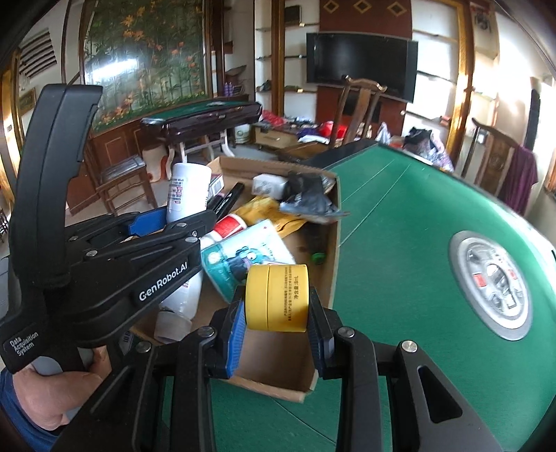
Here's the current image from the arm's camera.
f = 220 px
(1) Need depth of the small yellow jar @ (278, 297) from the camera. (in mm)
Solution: 105 millimetres
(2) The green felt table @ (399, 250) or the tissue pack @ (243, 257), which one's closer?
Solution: the tissue pack
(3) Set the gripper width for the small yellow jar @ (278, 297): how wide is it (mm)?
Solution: 32 millimetres
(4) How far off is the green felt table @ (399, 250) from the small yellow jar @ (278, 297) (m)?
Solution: 0.22 metres
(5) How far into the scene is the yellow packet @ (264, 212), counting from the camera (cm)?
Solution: 25 centimetres
